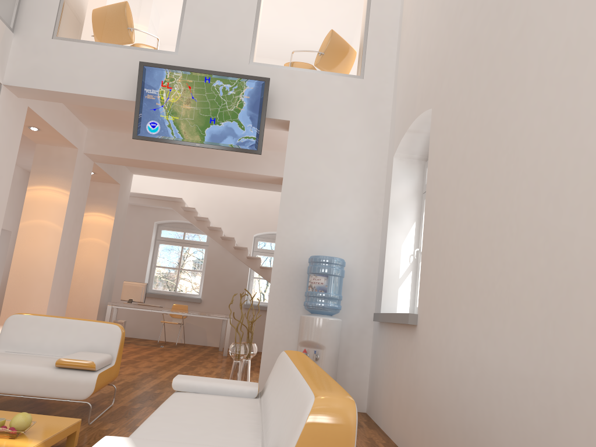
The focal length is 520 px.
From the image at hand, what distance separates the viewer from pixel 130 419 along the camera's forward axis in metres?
3.81

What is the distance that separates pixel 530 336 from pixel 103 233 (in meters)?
9.03

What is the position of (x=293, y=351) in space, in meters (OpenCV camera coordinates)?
(-0.03, 0.81, 3.28)

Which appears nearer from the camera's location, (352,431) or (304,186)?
(352,431)

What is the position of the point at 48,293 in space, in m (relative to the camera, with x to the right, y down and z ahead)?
(-3.60, 1.01, 7.45)

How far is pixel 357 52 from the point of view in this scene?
5.92 m

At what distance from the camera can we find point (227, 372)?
7173 millimetres

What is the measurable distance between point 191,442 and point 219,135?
3996mm

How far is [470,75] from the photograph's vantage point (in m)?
3.27

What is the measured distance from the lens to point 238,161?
8.13 metres

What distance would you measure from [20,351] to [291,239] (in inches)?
106

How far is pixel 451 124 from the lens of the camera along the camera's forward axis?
3551 mm

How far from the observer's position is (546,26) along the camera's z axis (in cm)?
233

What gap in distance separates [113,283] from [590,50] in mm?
9807

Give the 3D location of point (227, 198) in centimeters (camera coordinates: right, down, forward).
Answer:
(-164, -58, 1204)

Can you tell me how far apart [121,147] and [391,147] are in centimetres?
455

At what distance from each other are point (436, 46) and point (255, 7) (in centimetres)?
258

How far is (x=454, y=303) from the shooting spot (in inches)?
121

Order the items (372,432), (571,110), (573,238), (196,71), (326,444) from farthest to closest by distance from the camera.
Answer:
1. (196,71)
2. (372,432)
3. (571,110)
4. (573,238)
5. (326,444)

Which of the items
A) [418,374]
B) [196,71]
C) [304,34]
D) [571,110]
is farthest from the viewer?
[304,34]

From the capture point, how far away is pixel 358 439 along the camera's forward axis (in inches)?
158

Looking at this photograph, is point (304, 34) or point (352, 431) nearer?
point (352, 431)

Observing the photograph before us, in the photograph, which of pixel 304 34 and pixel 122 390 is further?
pixel 304 34
